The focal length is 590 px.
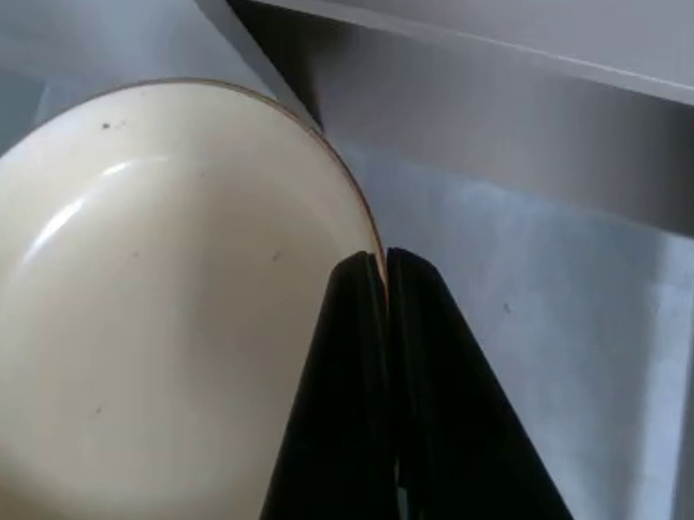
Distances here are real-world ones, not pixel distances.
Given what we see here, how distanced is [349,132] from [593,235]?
1.027 feet

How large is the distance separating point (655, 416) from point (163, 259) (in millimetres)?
659

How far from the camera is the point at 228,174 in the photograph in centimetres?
19.6

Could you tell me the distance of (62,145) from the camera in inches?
7.88

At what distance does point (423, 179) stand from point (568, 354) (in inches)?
10.81

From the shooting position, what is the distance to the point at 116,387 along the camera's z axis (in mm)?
194

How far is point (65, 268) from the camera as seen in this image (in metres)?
0.206

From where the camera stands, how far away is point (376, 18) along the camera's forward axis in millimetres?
321

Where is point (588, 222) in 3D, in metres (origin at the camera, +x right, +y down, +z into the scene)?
(0.287, -0.044, 0.703)

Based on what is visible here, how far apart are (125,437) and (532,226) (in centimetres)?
61.1

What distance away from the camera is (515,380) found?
706 mm

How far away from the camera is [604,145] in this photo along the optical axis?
579mm

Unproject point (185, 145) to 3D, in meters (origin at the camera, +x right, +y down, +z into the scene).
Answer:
(-0.054, -0.039, 0.199)

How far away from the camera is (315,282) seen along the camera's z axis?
177 mm

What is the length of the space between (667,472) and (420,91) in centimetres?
51.6

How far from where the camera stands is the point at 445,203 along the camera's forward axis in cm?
73.2

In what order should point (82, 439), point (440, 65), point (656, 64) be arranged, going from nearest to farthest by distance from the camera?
1. point (82, 439)
2. point (656, 64)
3. point (440, 65)

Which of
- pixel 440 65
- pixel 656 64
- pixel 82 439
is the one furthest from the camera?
pixel 440 65

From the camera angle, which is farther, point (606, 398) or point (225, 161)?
point (606, 398)

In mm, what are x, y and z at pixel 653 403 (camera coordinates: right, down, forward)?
(356, 167, 677)

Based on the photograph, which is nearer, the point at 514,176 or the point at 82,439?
the point at 82,439

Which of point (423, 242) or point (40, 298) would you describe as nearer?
point (40, 298)

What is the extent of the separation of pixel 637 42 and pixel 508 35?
6.1cm
